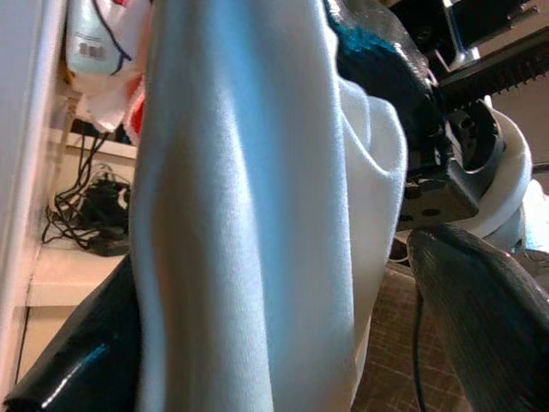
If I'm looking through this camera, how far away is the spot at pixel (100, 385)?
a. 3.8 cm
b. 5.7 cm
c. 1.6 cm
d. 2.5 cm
b
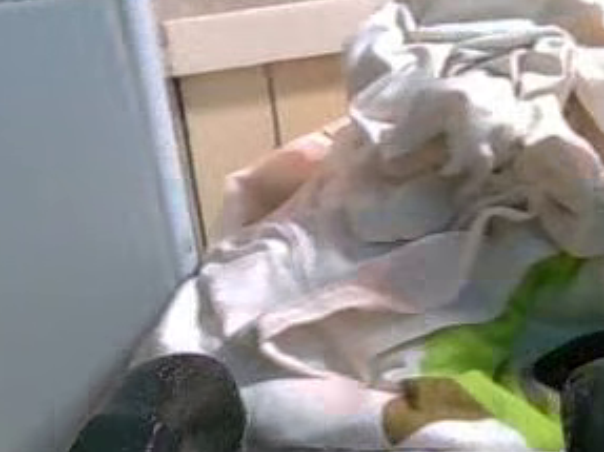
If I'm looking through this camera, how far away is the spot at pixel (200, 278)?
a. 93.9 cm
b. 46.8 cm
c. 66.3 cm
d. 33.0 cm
d
